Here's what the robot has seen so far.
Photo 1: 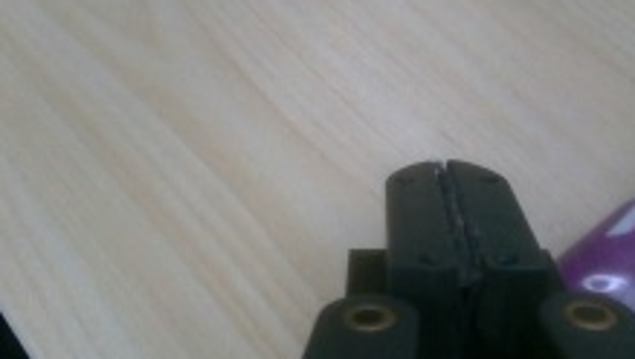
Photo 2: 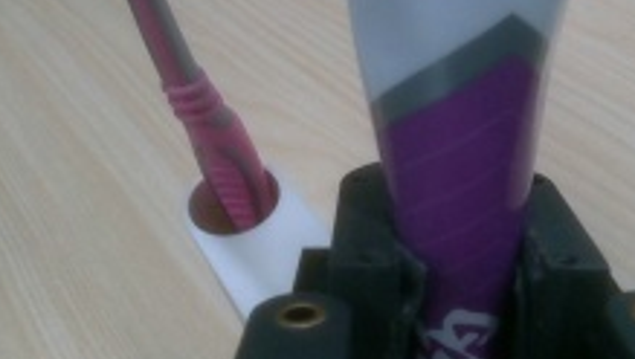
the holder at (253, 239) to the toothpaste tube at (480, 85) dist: 2.7 inches
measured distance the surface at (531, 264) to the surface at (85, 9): 13.9 inches
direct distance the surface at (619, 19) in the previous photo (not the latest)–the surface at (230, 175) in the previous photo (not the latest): 3.8 inches
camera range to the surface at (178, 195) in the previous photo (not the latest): 5.7 inches
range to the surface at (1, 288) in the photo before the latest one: 5.6 inches
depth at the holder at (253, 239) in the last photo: 5.0 inches
